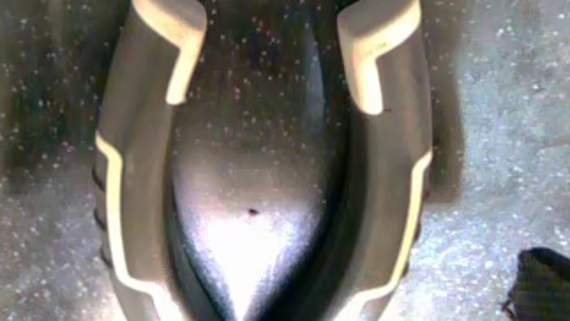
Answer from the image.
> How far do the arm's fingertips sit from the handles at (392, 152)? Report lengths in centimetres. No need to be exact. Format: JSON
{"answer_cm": 4}
